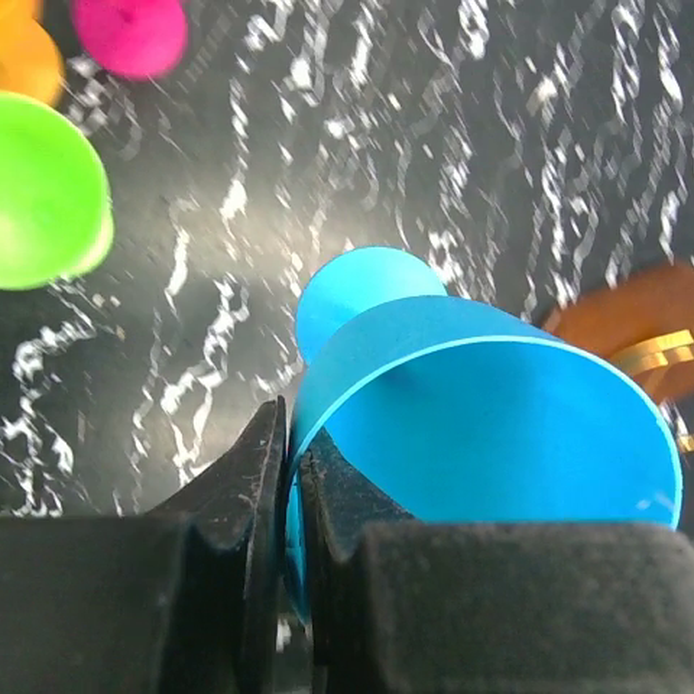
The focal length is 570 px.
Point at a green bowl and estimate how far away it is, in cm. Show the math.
Position in the image: (2, 191)
Endpoints: (2, 93), (2, 288)
Span in the image = 288 - 93 = 195 px
Physical span ≈ 8.3 cm
Distance from the camera = focal length × physical span / span in the image = 570 × 8.3 / 195 = 24.3 cm
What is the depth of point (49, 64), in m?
0.387
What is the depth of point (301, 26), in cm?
43.1
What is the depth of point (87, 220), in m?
0.262
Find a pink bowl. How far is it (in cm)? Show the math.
Position in the image: (138, 36)
Endpoints: (81, 39), (185, 39)
Span in the image = 185 - 81 = 104 px
Physical span ≈ 7.2 cm
Distance from the camera = focal length × physical span / span in the image = 570 × 7.2 / 104 = 39.5 cm
